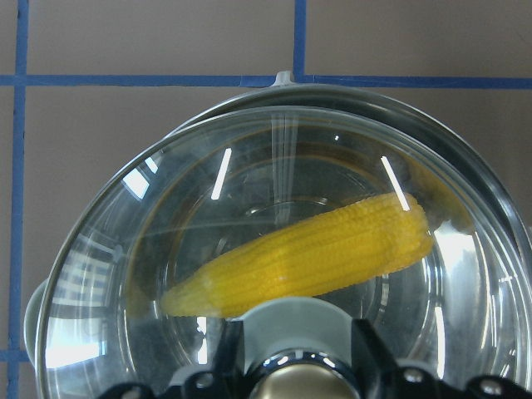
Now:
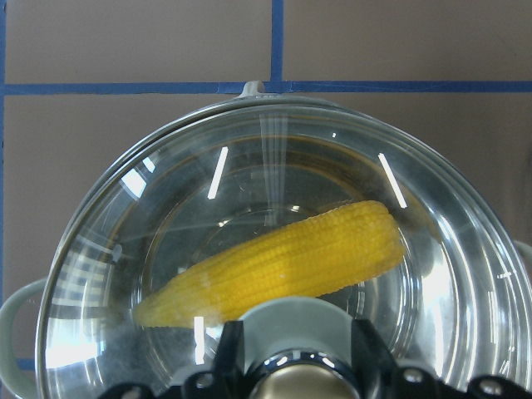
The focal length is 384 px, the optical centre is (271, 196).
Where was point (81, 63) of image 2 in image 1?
[103, 55]
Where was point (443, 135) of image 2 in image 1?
[463, 131]
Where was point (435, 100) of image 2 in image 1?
[455, 95]
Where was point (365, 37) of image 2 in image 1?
[386, 33]
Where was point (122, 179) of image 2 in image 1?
moved
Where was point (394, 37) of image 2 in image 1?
[415, 33]
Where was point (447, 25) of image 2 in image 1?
[467, 22]
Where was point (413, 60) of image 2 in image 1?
[434, 56]
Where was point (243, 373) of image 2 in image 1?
on the gripper
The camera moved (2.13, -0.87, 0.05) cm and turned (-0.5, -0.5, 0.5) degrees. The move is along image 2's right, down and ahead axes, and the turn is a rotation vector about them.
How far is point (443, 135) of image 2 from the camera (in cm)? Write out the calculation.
Match in image 1: (463, 131)
Lens distortion: small
With the camera's turn undone = (463, 131) rotated by (0.5, 0.5, -0.5) degrees = (467, 126)
Parallax in x = 467 − 443 = 24 px
Pixels from centre = 467 − 271 = 196 px
Depth = (focal length × move right − pixels from centre × move ahead) ÷ parallax = (384 × 2.13 − 196 × 0.05) ÷ 24 = (817.92 − 9.8) ÷ 24 = 808.12 ÷ 24 = 33.7 cm
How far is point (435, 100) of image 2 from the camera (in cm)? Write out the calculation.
Match in image 1: (455, 95)
Lens distortion: small
With the camera's turn undone = (455, 95) rotated by (0.5, 0.5, -0.5) degrees = (459, 89)
Parallax in x = 459 − 435 = 24 px
Pixels from centre = 459 − 271 = 188 px
Depth = (focal length × move right − pixels from centre × move ahead) ÷ parallax = (384 × 2.13 − 188 × 0.05) ÷ 24 = (817.92 − 9.4) ÷ 24 = 808.52 ÷ 24 = 33.7 cm
